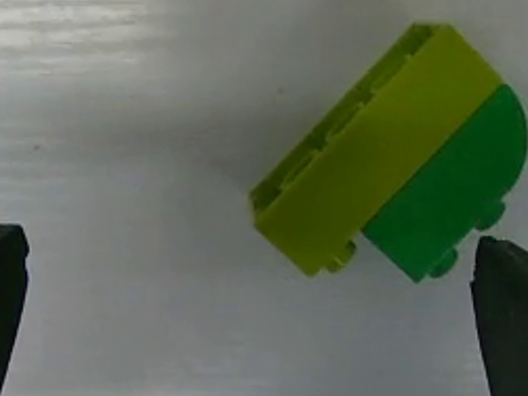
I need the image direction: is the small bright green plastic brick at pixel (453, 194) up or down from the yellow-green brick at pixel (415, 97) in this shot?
Down
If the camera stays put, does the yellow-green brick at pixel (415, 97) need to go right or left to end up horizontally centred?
Left
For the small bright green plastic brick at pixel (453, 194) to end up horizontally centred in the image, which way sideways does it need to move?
Left
